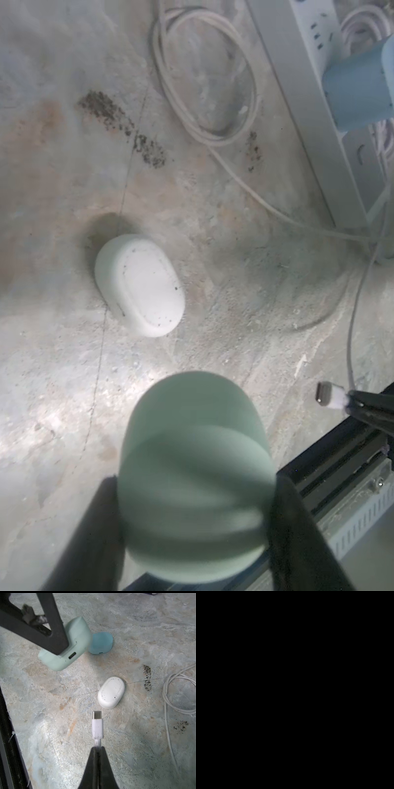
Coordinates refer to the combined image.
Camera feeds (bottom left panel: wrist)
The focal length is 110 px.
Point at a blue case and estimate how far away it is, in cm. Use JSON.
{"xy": [100, 643], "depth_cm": 23.6}
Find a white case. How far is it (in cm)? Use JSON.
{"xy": [111, 692], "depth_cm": 19.3}
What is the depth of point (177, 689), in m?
0.217
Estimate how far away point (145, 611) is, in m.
0.296
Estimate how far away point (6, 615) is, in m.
0.071
